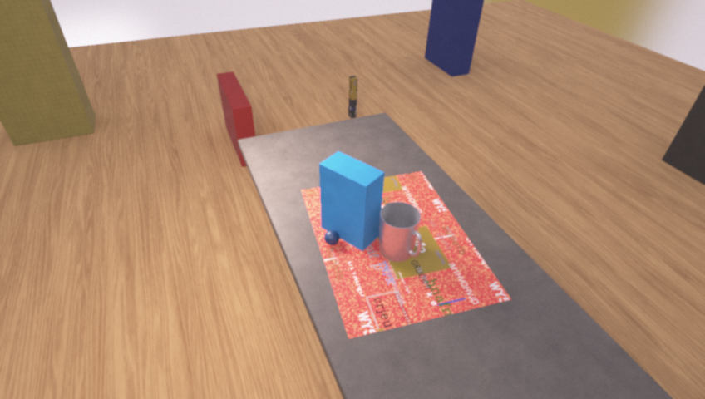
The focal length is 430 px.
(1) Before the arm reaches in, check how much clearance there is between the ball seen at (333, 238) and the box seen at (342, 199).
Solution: about 0.7 centimetres
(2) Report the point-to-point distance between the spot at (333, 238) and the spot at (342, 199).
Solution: about 11.1 centimetres
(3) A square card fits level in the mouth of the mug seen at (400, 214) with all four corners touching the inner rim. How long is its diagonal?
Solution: about 9.4 centimetres
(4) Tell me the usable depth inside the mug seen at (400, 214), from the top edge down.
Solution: about 11.1 centimetres
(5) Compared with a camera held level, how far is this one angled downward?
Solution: about 39 deg
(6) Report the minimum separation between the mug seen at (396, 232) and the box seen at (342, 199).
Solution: about 1.2 centimetres
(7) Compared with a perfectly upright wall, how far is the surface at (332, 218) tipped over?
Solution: about 0 deg
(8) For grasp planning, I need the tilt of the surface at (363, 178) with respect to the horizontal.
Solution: about 0 deg
